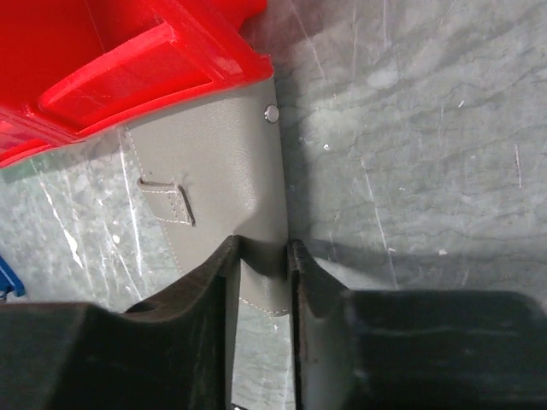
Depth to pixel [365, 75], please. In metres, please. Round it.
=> The depth is 0.11 m.
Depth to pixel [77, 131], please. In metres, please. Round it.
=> The depth is 0.15 m.
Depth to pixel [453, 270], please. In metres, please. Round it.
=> The depth is 0.12 m.
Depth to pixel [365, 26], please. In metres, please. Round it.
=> The depth is 0.11 m.
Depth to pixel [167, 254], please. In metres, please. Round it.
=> The depth is 0.22 m.
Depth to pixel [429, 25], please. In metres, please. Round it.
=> The depth is 0.10 m.
